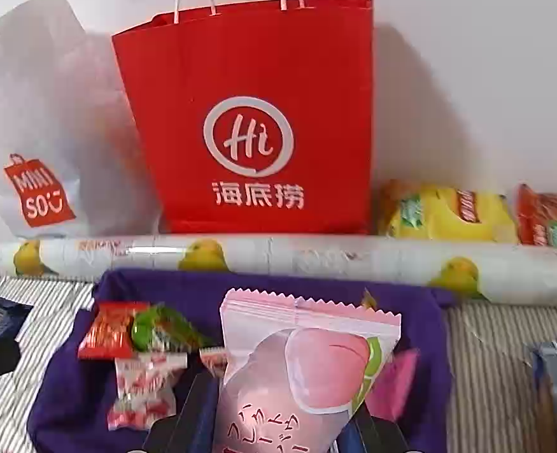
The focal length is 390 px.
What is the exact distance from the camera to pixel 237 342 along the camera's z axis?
108 millimetres

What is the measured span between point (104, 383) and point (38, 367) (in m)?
0.101

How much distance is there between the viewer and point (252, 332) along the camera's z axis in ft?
0.352

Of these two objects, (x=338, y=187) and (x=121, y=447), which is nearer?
(x=121, y=447)

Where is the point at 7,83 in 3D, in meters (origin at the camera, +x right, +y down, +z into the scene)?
(-0.260, -0.151, 0.298)

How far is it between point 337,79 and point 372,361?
0.268 metres

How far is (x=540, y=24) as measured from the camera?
333mm

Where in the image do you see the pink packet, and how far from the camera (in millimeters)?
[293,401], 94 millimeters

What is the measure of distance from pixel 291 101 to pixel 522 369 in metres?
0.329

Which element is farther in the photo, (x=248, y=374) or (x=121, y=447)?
(x=121, y=447)

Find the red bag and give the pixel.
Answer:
(261, 121)

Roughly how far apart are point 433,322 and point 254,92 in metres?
0.252

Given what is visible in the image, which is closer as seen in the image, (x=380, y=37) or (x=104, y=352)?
(x=104, y=352)

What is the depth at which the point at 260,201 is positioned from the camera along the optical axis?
40.4 centimetres

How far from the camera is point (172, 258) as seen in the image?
1.280ft

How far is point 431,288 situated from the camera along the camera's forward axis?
345 millimetres

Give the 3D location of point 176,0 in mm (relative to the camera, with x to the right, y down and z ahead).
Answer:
(-113, -261, 383)

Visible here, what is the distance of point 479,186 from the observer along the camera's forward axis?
472mm

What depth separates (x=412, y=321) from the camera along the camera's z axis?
1.087 ft
